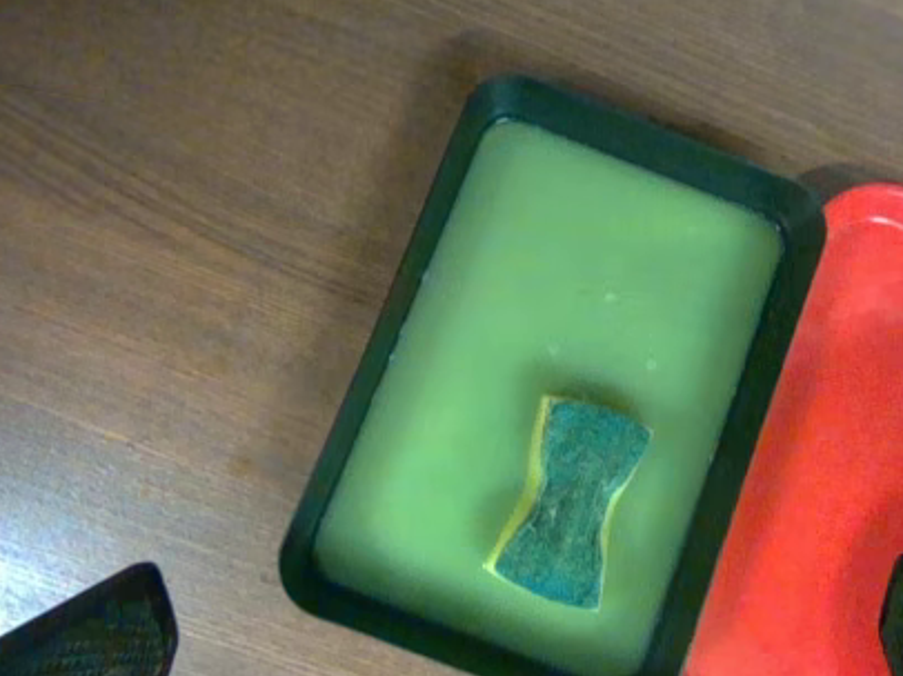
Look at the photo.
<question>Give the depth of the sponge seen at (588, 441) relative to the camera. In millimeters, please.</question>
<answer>The sponge seen at (588, 441) sits about 355mm away.</answer>
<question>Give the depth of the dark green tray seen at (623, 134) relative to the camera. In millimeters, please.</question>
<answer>The dark green tray seen at (623, 134) sits about 370mm away.</answer>
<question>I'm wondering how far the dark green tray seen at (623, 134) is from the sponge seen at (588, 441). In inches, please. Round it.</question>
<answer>They're about 6in apart.</answer>
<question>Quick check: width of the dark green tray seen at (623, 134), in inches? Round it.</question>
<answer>Probably around 8in.</answer>
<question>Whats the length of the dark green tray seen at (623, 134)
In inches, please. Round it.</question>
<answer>close to 11in</answer>
